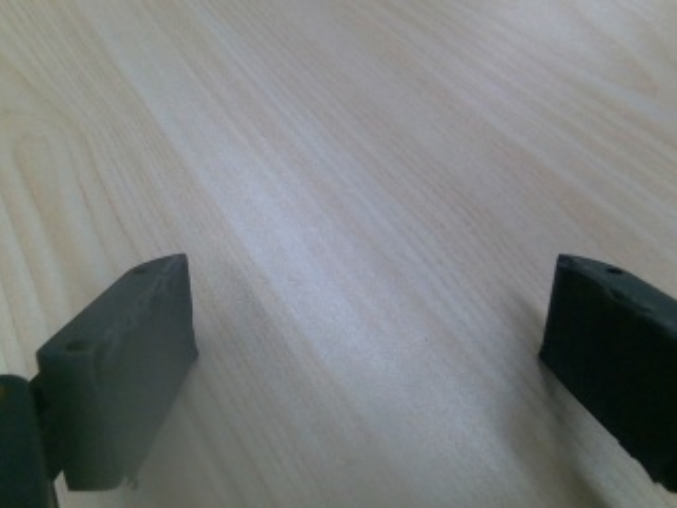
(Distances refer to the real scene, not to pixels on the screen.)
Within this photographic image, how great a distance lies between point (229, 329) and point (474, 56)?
11.9cm

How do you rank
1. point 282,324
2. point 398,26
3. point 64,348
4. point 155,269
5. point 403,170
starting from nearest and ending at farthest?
point 64,348 < point 155,269 < point 282,324 < point 403,170 < point 398,26

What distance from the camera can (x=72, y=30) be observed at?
0.154 meters

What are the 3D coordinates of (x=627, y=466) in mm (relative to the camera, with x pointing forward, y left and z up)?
(94, -59, -43)

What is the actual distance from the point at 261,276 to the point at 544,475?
0.245 ft

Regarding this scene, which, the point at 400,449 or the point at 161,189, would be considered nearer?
the point at 400,449

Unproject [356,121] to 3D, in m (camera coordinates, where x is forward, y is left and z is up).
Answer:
(0.137, -0.005, 0.040)

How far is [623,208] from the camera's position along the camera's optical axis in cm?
12.6

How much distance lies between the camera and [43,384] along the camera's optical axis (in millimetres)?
58

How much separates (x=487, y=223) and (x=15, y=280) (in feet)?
0.391

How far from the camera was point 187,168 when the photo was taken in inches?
5.00

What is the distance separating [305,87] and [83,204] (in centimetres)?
7.3

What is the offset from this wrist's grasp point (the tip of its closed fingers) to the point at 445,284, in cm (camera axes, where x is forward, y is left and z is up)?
(0.0, -2.0, 0.1)

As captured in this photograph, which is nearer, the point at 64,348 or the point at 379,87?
the point at 64,348

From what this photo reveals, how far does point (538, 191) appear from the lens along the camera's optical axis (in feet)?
0.417

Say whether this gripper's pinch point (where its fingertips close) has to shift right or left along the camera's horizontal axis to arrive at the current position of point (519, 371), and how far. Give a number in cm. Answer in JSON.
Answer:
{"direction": "right", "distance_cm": 3.4}

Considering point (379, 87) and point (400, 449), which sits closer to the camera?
point (400, 449)

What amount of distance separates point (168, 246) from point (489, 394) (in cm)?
8.4

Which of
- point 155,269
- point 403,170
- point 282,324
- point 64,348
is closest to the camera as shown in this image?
point 64,348

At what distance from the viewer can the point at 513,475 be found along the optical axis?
9.3cm

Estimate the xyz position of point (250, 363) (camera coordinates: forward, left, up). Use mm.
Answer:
(102, 20, -24)

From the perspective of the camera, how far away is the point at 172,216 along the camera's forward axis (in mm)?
119

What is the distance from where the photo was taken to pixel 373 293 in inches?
4.36

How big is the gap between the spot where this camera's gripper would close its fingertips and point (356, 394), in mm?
26

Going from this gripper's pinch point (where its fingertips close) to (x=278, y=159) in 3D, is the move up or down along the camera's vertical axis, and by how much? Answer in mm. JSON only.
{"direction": "up", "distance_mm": 35}

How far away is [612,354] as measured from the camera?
70mm

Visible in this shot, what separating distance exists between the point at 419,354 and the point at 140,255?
7.2 centimetres
